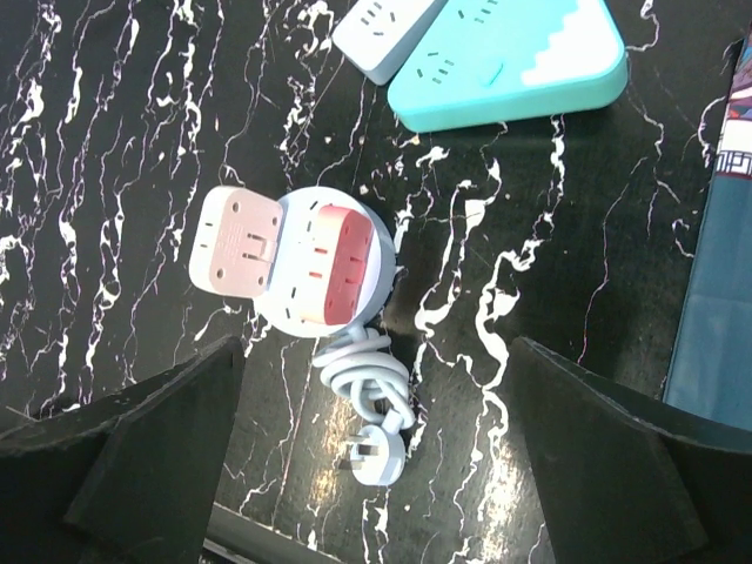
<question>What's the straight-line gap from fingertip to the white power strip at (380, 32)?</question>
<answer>It's 240 mm.</answer>
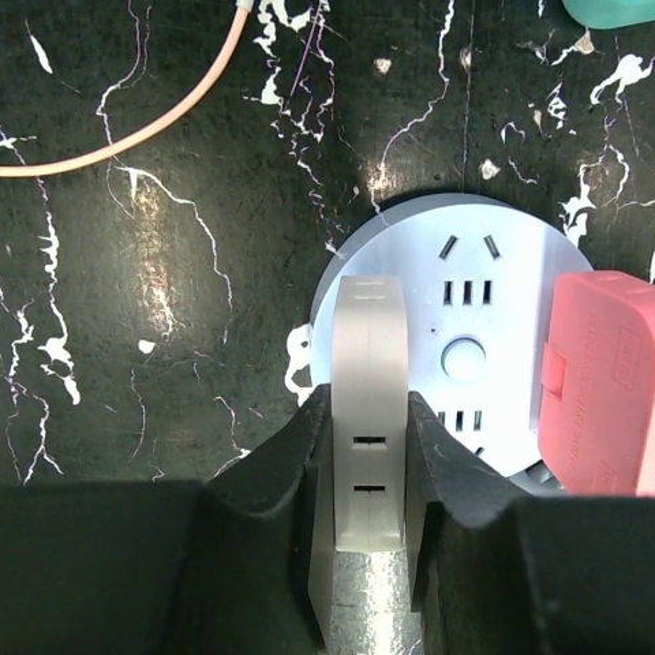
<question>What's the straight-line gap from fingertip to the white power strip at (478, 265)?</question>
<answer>It's 53 mm.</answer>
